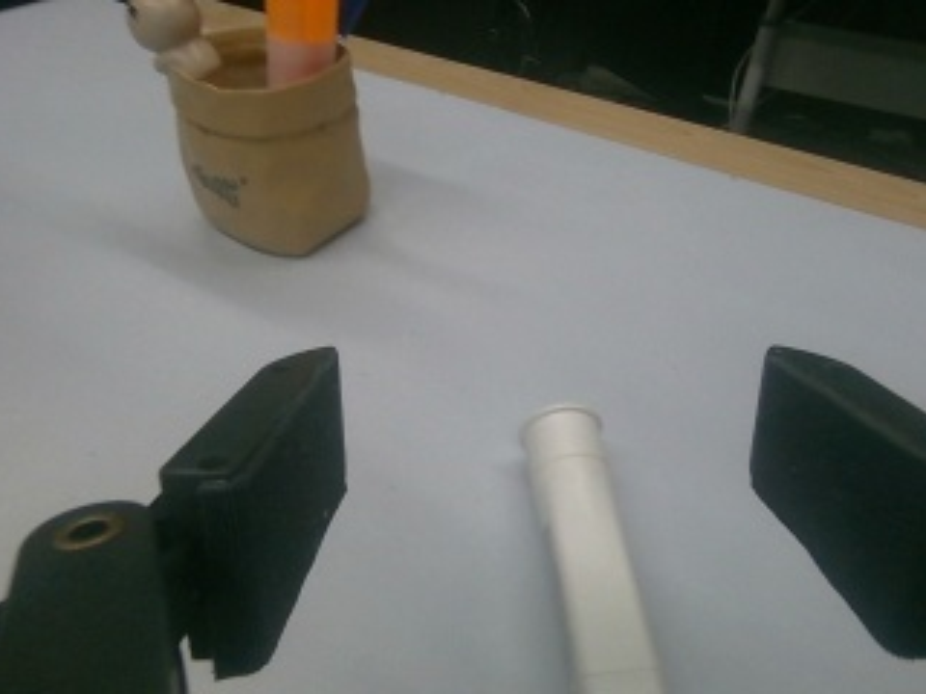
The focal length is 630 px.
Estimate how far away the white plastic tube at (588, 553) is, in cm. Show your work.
Physical size ≈ 1.7 cm
Edge pixels: (557, 560), (622, 546)
Size in pixels = √((622 - 557)² + (560 - 546)²) = 66 px
Depth = focal length · physical size / size in pixels = 630 · 1.7 / 66 = 16.2 cm
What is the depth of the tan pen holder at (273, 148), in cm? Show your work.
Physical size ≈ 7.6 cm
Edge pixels: (183, 155), (358, 128)
Size in pixels = √((358 - 183)² + (155 - 128)²) = 177 px
Depth = focal length · physical size / size in pixels = 630 · 7.6 / 177 = 27.1 cm
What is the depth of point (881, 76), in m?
1.41
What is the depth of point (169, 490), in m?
0.07
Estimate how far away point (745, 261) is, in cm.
29.1
